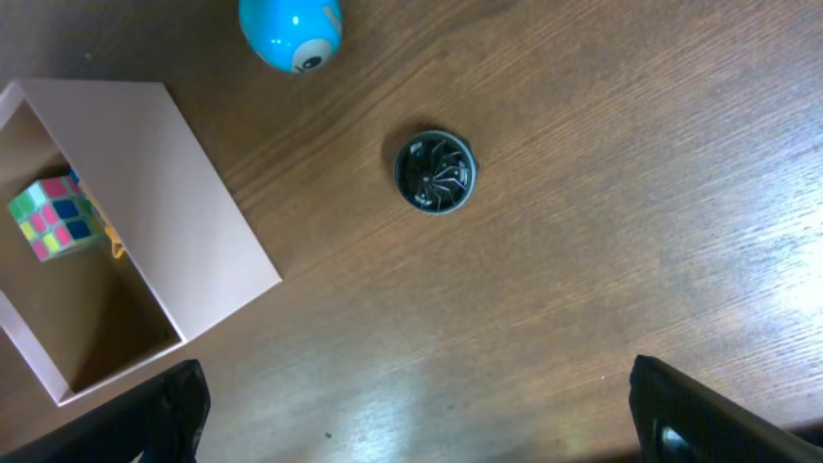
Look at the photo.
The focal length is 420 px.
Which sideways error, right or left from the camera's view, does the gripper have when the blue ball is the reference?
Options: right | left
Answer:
right
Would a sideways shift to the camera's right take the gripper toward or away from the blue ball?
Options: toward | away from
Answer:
away from
